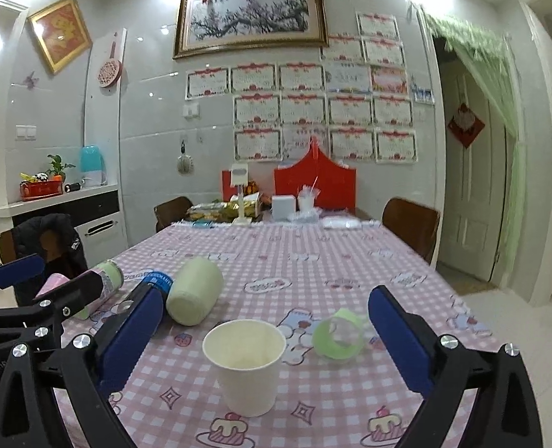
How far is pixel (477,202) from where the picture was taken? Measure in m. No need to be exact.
Close to 1.7 meters.
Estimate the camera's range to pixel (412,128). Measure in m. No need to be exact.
Its depth is about 1.3 meters.
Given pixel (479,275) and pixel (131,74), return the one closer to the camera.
That would be pixel (131,74).
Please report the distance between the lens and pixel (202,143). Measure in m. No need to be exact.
It's roughly 1.4 meters from the lens.
